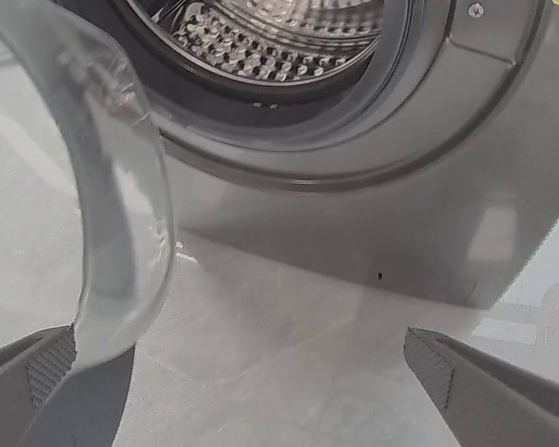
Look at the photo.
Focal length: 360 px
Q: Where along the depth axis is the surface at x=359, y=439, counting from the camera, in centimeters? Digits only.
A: 45.2
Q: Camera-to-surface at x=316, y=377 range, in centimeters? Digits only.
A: 50.8
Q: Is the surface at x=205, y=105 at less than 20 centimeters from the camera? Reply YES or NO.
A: NO.
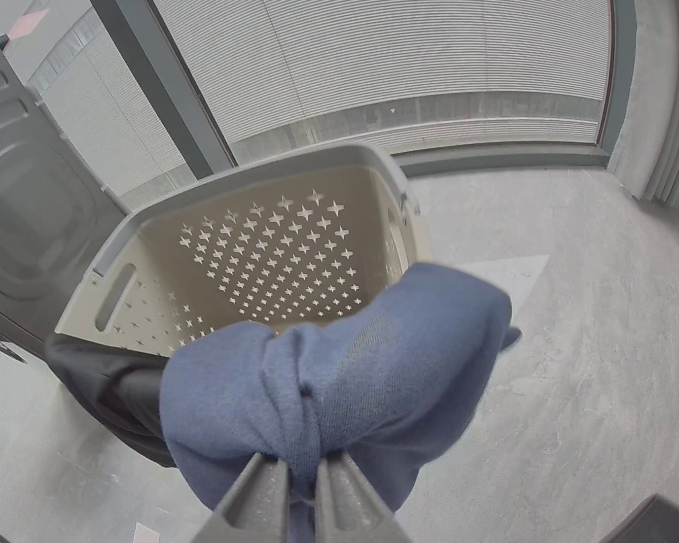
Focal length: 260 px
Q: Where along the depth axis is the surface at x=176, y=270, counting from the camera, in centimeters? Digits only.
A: 37.5
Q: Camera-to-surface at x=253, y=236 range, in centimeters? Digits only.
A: 36.1
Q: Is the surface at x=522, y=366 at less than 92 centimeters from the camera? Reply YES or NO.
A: YES.
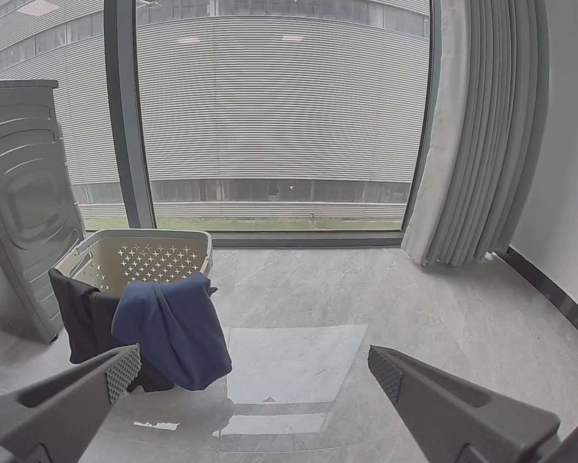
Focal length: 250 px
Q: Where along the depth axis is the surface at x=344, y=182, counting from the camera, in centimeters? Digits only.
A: 128.0
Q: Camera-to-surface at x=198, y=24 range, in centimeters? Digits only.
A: 82.4
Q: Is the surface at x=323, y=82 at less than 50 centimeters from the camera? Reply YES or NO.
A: NO.
